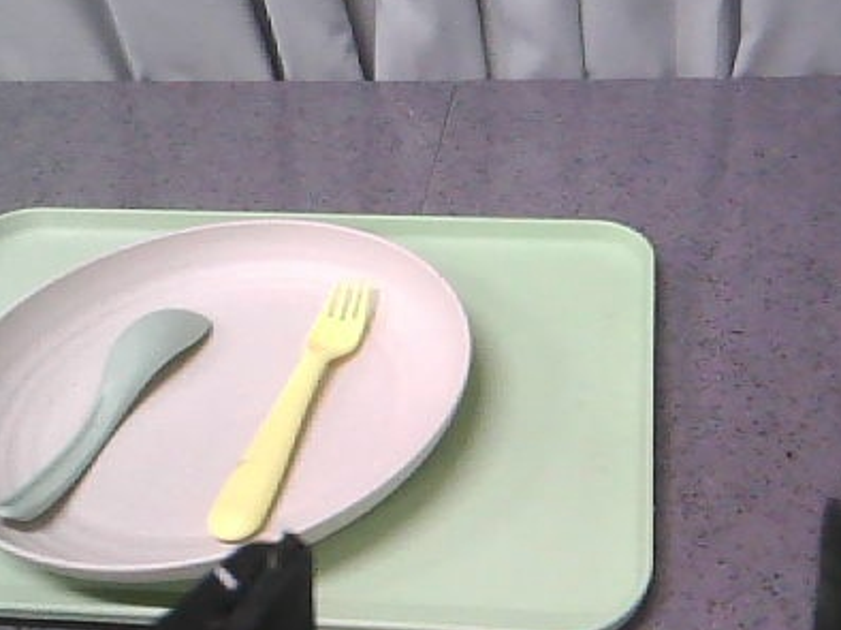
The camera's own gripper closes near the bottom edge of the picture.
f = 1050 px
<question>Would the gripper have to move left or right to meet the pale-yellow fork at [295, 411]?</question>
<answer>left</answer>
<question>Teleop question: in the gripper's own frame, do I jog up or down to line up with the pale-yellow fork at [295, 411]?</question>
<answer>down</answer>
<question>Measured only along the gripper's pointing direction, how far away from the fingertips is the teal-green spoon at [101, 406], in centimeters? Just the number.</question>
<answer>32</answer>
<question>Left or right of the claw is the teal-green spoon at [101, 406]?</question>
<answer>left</answer>
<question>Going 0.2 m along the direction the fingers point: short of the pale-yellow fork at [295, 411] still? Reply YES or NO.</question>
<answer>YES</answer>
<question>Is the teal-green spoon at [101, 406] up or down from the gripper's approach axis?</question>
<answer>down</answer>
